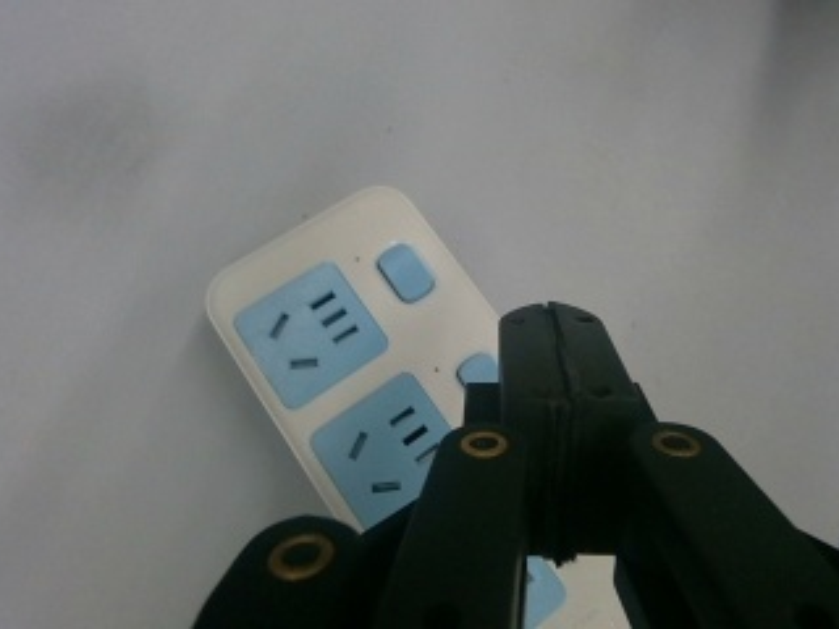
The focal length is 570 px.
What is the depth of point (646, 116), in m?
0.235
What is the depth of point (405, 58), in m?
0.234
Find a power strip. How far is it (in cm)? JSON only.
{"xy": [352, 315], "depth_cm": 17.0}
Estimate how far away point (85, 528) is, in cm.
17.4
